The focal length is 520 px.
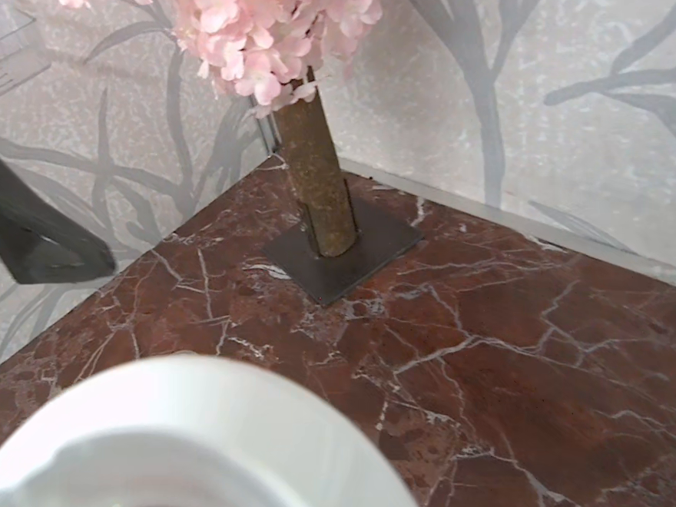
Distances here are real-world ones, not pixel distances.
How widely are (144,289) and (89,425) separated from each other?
67.8 centimetres

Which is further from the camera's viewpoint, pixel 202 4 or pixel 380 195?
pixel 380 195

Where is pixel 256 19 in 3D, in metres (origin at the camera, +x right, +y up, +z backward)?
(-0.064, 0.172, -0.401)

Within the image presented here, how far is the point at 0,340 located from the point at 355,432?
32.45 inches

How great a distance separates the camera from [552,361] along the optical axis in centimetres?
52.2

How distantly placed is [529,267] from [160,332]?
413 millimetres

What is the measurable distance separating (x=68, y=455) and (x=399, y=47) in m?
0.641

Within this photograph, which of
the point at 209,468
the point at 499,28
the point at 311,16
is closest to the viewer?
the point at 209,468

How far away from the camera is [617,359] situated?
0.515 meters

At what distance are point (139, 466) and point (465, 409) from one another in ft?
1.510

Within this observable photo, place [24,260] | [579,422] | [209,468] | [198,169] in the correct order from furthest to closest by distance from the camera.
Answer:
[198,169] → [579,422] → [24,260] → [209,468]

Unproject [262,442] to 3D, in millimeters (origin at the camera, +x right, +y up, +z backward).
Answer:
(-11, -24, -71)

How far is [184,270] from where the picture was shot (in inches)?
28.01

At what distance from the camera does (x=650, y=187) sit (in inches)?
22.26

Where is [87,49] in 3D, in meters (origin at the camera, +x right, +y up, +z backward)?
(-0.350, 0.272, -0.661)

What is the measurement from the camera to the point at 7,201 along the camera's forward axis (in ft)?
0.582

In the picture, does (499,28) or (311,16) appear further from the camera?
(499,28)

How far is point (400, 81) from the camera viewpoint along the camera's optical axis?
2.225 feet

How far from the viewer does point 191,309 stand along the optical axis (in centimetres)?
65.0

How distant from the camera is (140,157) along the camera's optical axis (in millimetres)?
774

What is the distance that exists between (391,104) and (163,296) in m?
0.382

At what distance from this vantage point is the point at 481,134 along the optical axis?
0.650 m

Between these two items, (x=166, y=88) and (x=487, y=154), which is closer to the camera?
(x=487, y=154)
